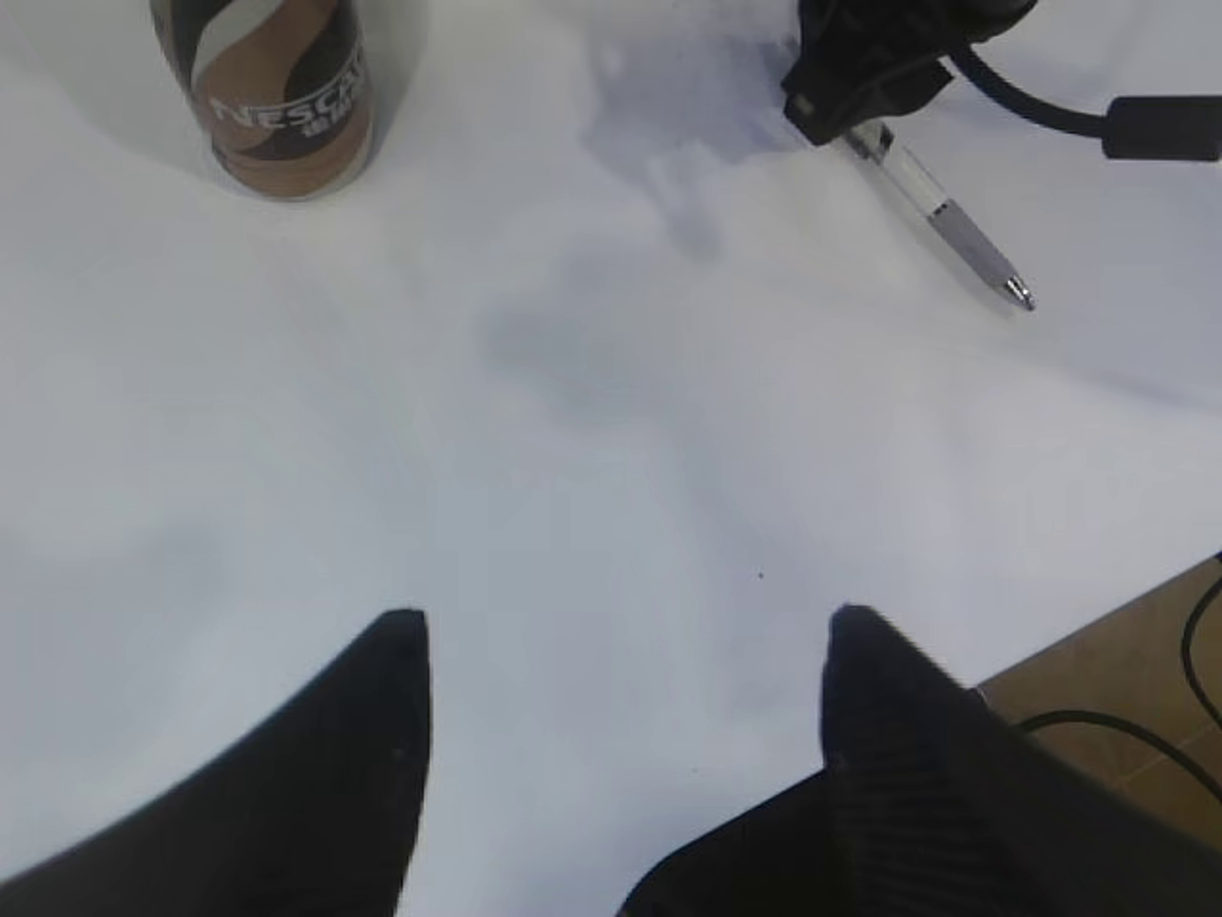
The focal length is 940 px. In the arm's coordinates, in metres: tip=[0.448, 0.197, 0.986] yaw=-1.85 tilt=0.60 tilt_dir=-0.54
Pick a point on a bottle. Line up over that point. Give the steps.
Bottle: pixel (270, 71)
Where the gripper would land: (510, 643)
Gap right in the image ≈ -0.078 m
Gap up in the image ≈ 0.157 m
Image right, in the arm's axes = (cos(yaw), sin(yaw)) = (cos(-1.85), sin(-1.85)) = (-0.276, -0.961)
Image up, in the arm's axes = (-sin(yaw), cos(yaw)) = (0.961, -0.276)
Move = gap right × image right + gap up × image up = -0.078 × (-0.276, -0.961) + 0.157 × (0.961, -0.276) = (0.172, 0.032) m
New position = tip + move = (0.448, 0.197) + (0.172, 0.032) = (0.620, 0.229) m
Distance to move = √(0.172² + 0.032²) = 0.175 m
Lined up already (within 0.02 m)? 0.175 ≥ 0.02, so no
